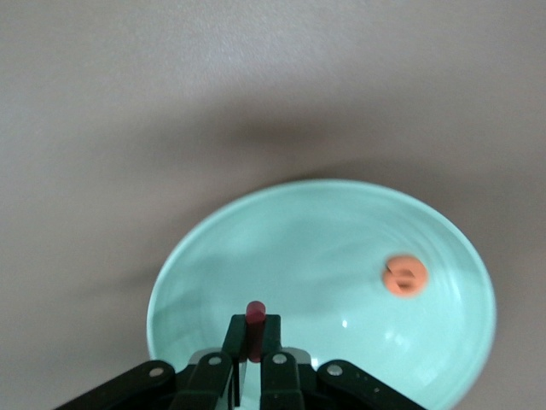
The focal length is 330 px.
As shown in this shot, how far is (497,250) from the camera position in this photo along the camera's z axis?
199 millimetres

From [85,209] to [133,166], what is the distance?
0.040 metres

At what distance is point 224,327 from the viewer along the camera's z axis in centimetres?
21.1

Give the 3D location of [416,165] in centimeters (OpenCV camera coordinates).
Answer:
(7.7, -2.4, 17.9)

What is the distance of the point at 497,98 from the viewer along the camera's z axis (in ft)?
0.545

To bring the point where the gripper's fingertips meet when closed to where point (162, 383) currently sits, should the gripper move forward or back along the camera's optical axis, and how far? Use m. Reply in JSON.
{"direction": "back", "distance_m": 0.060}

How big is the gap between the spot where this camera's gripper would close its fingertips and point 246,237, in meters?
0.052

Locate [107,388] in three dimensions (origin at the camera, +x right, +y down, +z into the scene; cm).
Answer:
(-5.1, 5.5, 10.0)

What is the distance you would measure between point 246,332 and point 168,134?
0.106 meters

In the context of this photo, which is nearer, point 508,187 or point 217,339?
point 508,187

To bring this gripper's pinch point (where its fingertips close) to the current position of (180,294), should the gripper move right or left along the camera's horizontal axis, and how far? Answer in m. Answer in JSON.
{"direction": "left", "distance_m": 0.045}

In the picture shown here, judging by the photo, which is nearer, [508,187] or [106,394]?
[106,394]

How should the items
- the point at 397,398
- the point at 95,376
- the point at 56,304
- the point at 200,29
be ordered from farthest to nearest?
the point at 95,376, the point at 56,304, the point at 200,29, the point at 397,398

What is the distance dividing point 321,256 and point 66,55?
0.165 m

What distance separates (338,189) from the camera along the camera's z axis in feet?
0.540

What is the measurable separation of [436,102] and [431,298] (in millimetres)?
114

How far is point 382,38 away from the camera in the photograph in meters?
0.155

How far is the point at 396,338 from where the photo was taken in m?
0.214

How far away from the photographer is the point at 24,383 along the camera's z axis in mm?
234

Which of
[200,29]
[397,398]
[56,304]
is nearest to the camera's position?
[397,398]

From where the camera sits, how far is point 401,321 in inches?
8.23

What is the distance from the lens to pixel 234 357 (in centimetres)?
12.4

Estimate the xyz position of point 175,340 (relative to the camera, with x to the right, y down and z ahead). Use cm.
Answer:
(-6.2, 8.1, 20.2)

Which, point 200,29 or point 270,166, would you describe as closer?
point 200,29

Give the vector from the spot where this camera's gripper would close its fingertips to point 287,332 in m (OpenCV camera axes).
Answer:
(0.018, 0.018, 0.049)

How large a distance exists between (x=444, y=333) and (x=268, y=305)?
0.362ft

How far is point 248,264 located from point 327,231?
49 mm
